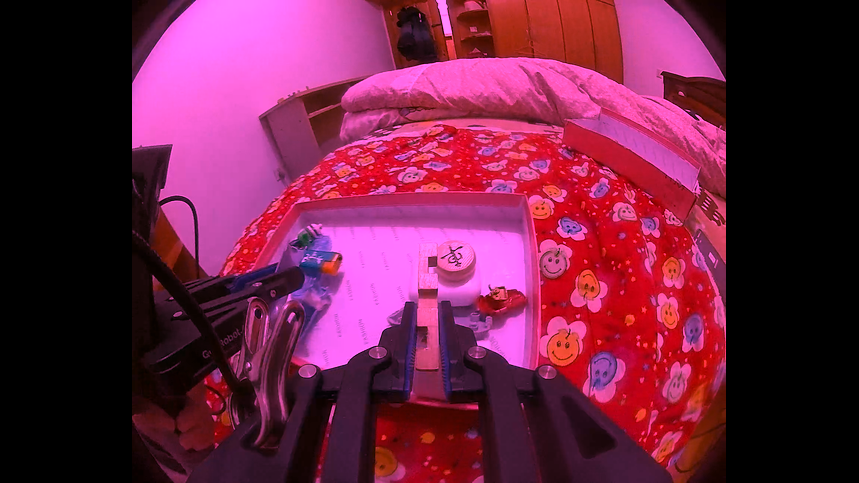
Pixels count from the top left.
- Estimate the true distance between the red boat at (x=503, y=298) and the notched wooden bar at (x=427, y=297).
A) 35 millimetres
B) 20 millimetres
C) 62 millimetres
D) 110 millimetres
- C
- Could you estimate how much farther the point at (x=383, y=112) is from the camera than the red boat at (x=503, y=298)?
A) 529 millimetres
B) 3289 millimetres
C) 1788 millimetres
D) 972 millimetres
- A
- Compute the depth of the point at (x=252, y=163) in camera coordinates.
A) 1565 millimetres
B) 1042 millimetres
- B
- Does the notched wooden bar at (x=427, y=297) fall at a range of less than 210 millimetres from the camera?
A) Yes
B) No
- A
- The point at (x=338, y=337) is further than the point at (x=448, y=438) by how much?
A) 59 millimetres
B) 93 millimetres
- A
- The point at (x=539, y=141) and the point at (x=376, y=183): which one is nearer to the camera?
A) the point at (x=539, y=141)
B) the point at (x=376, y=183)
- B
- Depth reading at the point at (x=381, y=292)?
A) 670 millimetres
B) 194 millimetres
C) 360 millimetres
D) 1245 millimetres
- B
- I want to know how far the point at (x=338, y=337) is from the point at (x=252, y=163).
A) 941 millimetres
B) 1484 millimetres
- B
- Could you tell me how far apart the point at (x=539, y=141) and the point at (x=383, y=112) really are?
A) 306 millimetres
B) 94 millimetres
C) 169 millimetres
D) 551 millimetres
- D
